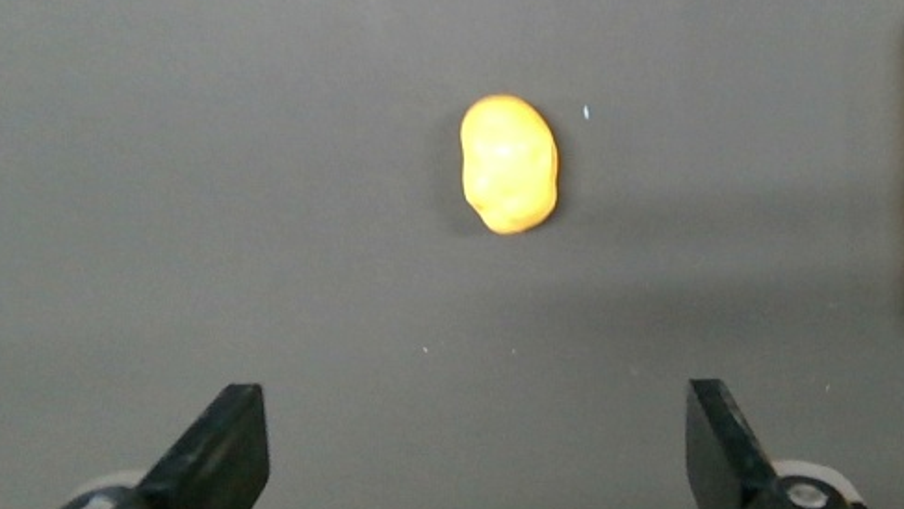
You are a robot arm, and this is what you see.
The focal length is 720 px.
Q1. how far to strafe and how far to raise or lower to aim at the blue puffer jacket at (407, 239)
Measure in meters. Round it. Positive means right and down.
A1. Not in the image.

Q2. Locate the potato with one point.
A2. (509, 166)

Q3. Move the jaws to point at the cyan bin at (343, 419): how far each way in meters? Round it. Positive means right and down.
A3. No cyan bin in this image.

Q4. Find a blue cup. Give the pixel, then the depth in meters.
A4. Can't see any blue cup.

